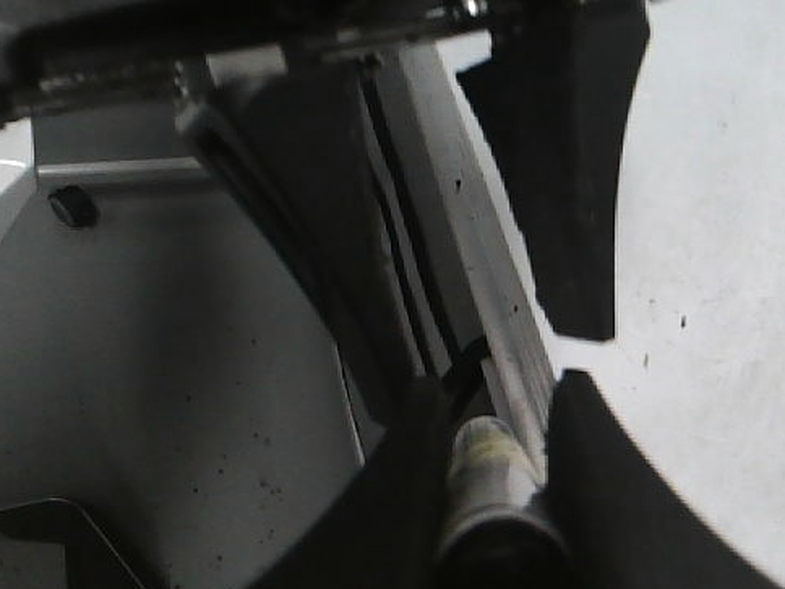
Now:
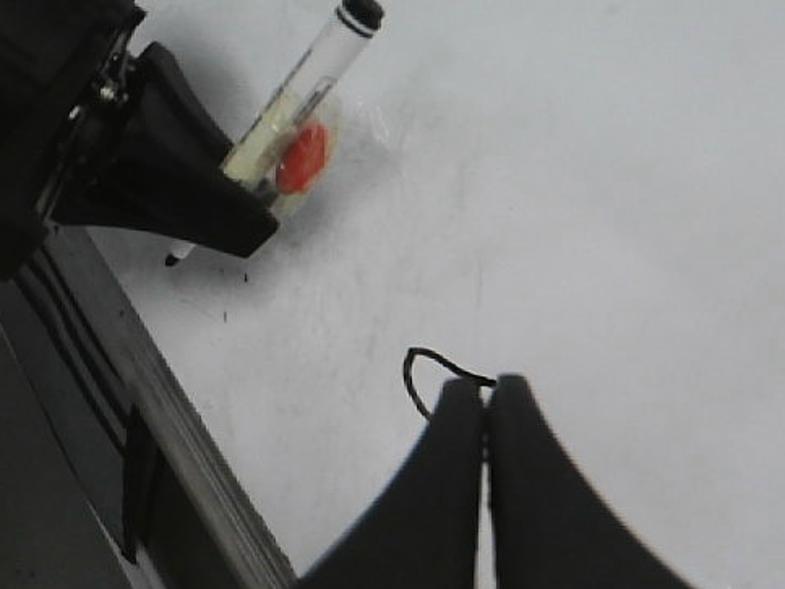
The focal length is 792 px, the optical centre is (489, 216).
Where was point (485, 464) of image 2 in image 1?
on the gripper
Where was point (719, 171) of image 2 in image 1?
out of view
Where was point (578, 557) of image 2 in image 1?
on the gripper
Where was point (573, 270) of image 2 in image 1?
out of view
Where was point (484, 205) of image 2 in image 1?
out of view
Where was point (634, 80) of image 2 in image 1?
out of view
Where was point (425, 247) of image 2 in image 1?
out of view
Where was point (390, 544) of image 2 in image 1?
on the gripper
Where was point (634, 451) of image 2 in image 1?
out of view
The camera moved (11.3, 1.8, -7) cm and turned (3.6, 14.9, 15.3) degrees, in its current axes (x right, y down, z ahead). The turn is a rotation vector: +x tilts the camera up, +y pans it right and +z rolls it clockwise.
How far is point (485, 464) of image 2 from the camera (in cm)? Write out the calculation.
Match in image 1: it moves with the camera, so can't triangulate
Depth by eye ~ 8.9 cm
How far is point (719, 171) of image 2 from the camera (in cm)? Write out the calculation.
Match in image 1: out of view, so can't triangulate
Depth by eye ~ 29.7 cm
